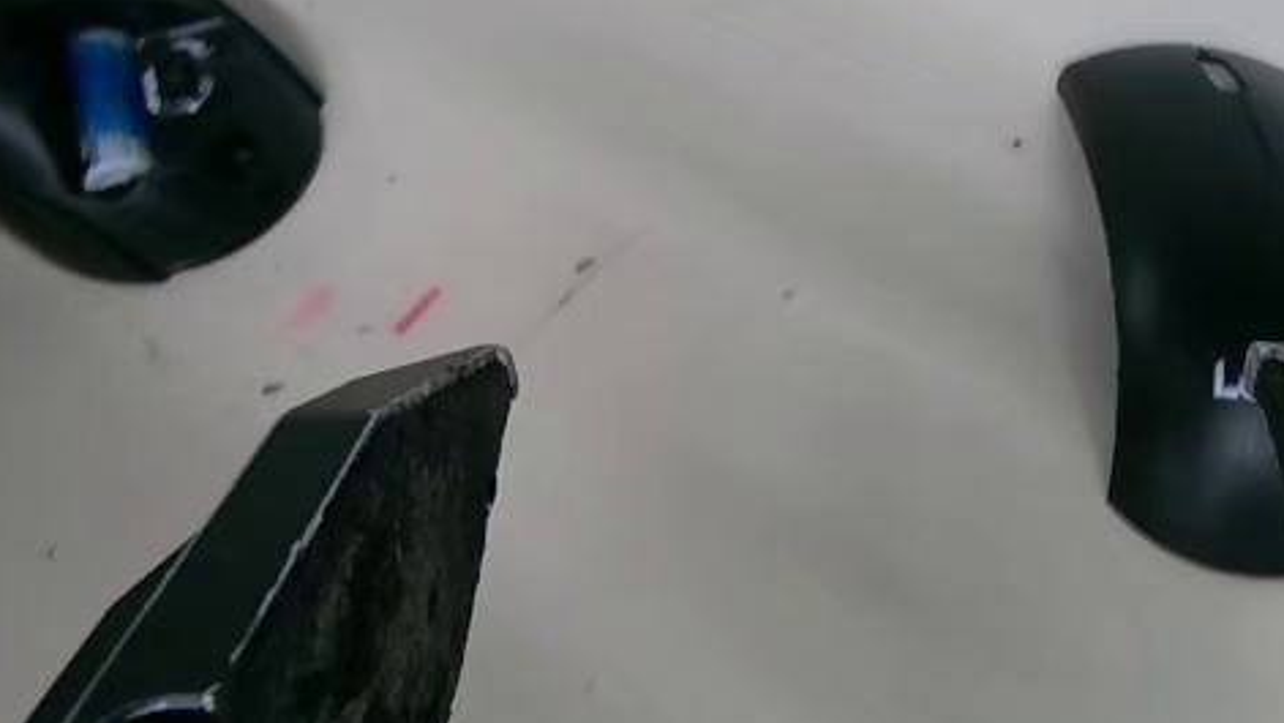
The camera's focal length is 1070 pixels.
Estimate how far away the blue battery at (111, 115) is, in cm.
20.2
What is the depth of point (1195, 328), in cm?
18.0
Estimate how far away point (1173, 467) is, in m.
0.18
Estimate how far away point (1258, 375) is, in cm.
10.0
